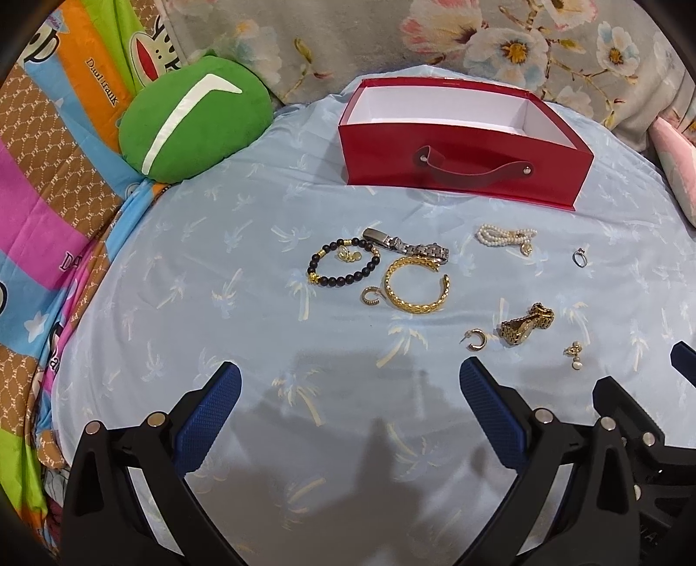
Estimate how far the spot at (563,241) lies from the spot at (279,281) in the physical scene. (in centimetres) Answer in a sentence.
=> In the real scene, the spot at (279,281) and the spot at (563,241) are separated by 32.0 cm, point to point.
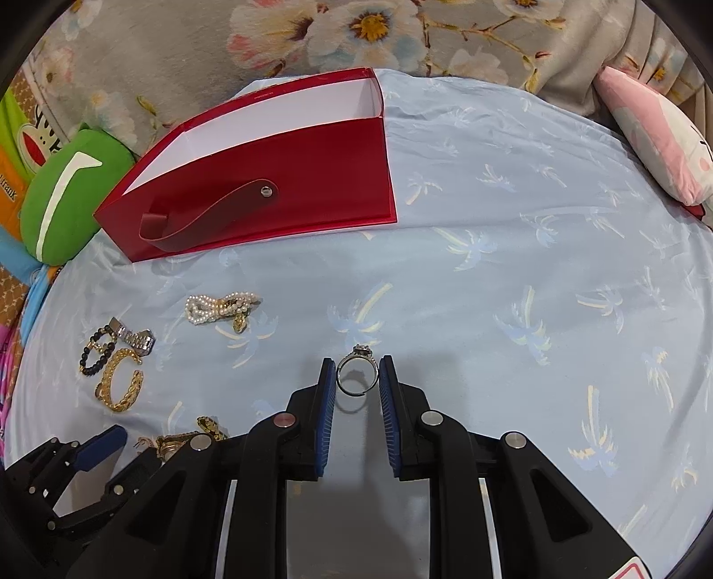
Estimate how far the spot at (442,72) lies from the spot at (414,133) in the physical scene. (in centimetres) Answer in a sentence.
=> In the real scene, the spot at (414,133) and the spot at (442,72) are separated by 24.3 cm, point to point.
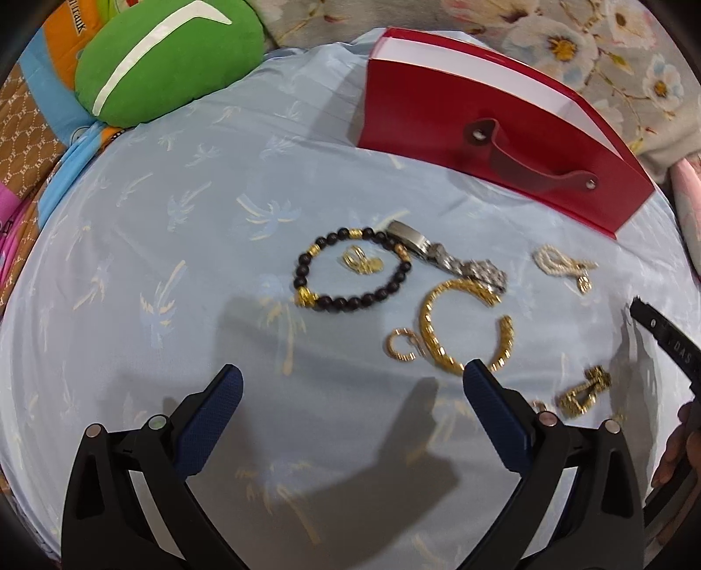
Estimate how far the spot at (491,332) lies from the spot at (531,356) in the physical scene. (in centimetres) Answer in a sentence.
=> In the real scene, the spot at (531,356) and the spot at (491,332) are separated by 3.3 cm, point to point.
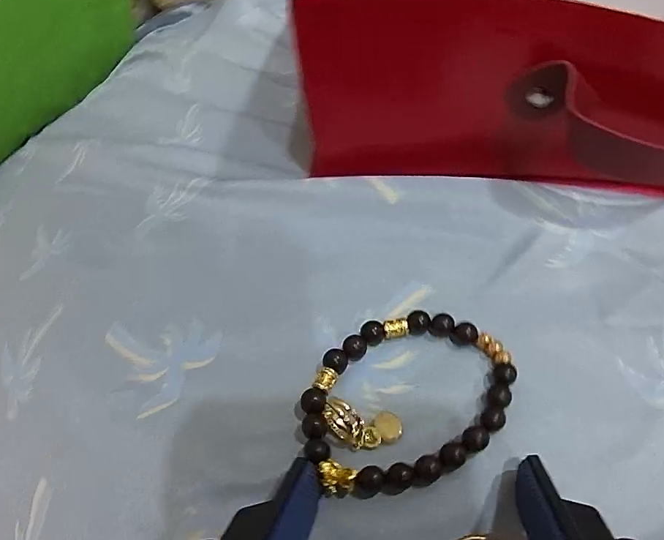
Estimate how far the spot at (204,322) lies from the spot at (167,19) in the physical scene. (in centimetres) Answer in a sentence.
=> In the real scene, the spot at (167,19) and the spot at (204,322) are separated by 45.3 cm, point to point.
